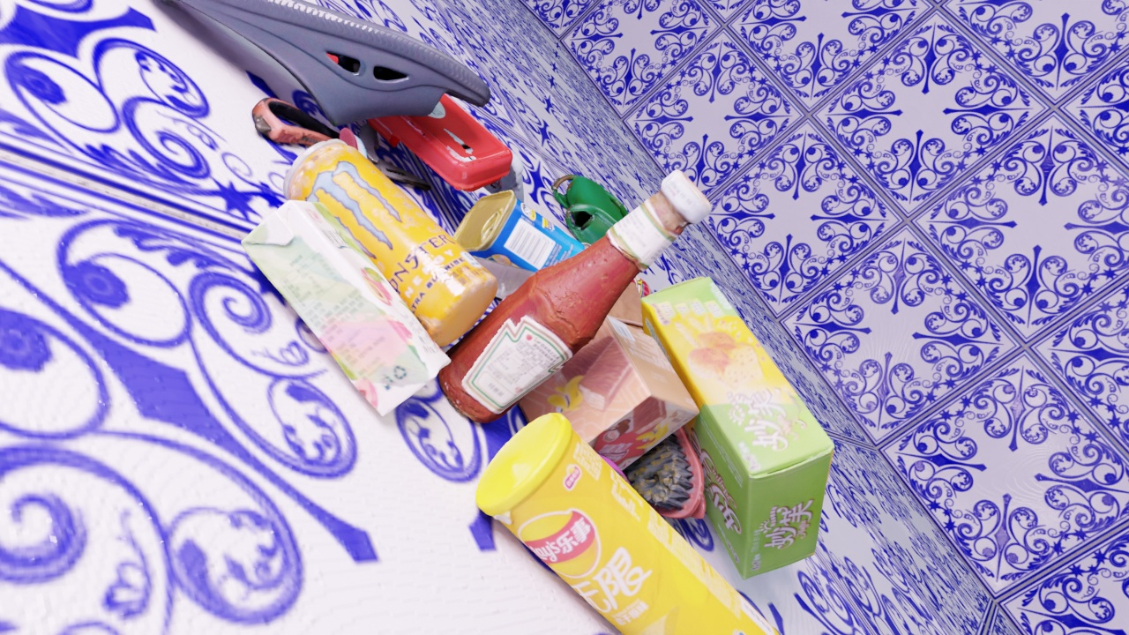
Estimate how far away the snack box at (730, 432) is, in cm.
68.9
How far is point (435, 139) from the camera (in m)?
0.729
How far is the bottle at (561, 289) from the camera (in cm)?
51.8
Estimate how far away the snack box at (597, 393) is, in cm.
61.8
